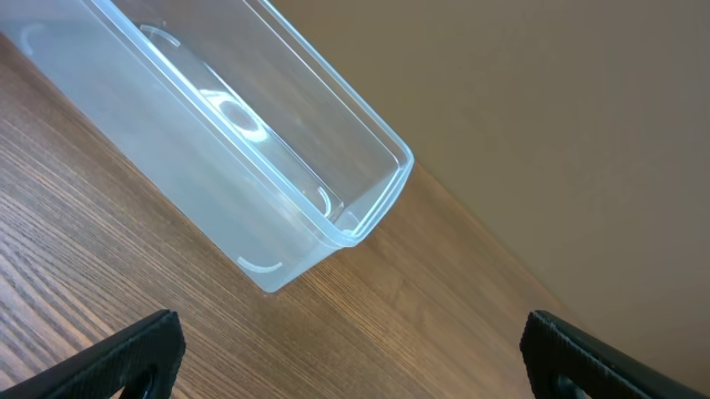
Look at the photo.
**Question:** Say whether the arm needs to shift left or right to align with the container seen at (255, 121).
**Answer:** Looks like left.

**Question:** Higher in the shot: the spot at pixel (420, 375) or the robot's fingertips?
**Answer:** The robot's fingertips are higher in the shot.

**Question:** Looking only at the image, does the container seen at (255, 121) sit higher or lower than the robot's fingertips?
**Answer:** In the image, the container seen at (255, 121) appears higher than the robot's fingertips.

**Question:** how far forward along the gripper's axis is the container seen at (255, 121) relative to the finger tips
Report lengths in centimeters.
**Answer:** About 31.7 centimeters.

